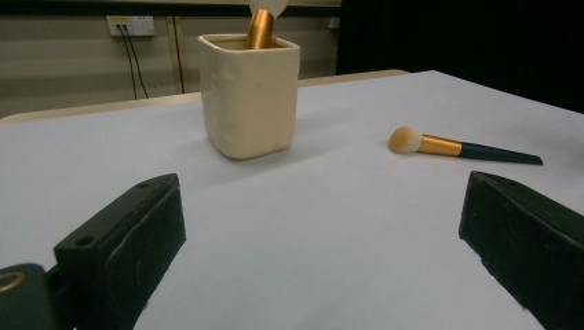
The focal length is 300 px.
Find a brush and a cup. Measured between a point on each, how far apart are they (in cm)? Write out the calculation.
Brush: pixel (408, 140), depth ≈ 33.3 cm
Cup: pixel (248, 76), depth ≈ 25.7 cm
Offset in the image plane ≈ 17.4 cm
Depth offset = 33.3 - 25.7 = 7.6 cm
Total distance = √(offset in the image plane² + depth offset²) = √(17.4² + 7.6²) = 19.0 cm
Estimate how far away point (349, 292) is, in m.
0.186
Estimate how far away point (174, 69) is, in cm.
142.3
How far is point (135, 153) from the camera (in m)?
0.307
